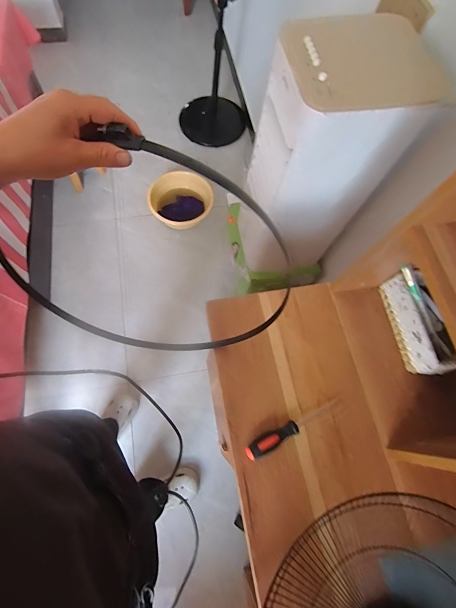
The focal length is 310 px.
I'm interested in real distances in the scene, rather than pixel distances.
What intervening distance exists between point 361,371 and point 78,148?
0.650 m

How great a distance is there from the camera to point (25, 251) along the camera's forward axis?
3.706ft

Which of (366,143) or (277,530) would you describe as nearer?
(277,530)

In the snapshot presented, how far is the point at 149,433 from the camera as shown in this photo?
1.243 metres

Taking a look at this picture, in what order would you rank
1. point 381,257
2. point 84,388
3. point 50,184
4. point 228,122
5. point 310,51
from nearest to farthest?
1. point 381,257
2. point 310,51
3. point 84,388
4. point 50,184
5. point 228,122

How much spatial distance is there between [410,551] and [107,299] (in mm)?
1260

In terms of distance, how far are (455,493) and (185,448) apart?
88.9 cm

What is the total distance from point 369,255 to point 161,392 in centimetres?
101.1

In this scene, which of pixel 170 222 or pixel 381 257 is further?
pixel 170 222

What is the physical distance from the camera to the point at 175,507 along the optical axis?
1090mm

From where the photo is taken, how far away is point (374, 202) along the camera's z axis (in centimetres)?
85.8

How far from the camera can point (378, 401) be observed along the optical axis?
64.7 centimetres

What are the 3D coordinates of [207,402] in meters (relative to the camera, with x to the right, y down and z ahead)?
(-0.083, 0.386, 1.256)

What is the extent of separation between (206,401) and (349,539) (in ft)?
2.579

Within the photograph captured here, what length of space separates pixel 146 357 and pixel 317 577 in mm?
926

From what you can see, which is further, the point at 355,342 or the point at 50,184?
the point at 50,184

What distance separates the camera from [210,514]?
114.0 cm

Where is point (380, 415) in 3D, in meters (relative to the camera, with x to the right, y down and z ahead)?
(0.291, 0.212, 0.634)

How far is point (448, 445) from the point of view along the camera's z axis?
1.870ft

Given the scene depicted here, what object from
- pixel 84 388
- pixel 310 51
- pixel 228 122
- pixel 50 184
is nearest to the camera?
pixel 310 51

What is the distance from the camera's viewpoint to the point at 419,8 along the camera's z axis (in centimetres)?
65.7

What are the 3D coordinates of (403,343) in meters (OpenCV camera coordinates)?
(0.337, 0.075, 0.641)

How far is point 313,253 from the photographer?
1049mm
